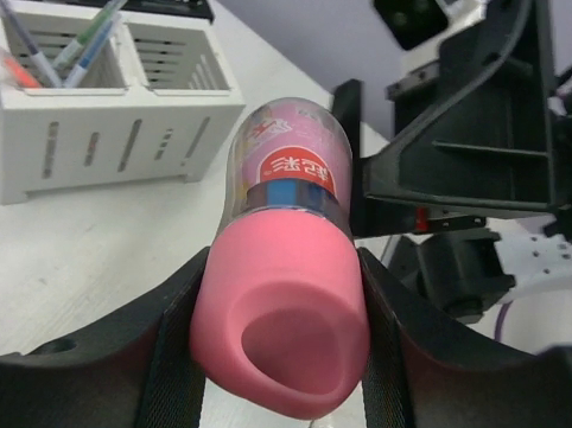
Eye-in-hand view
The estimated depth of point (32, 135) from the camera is 34.6 centimetres.
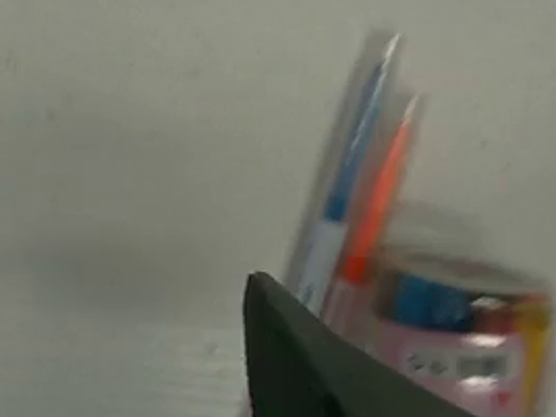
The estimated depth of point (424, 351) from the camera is 19.7 centimetres.
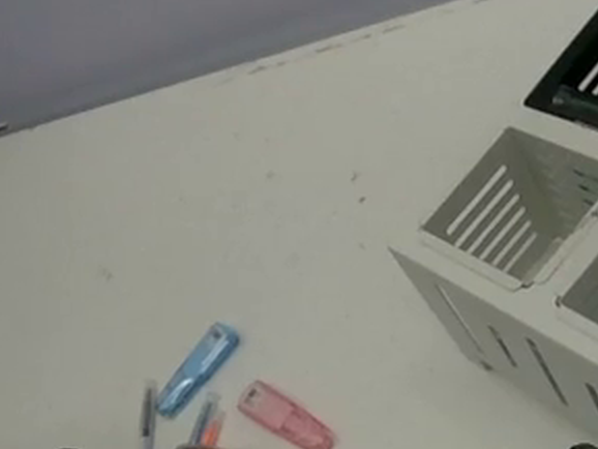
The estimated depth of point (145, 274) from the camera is 74.1 centimetres.
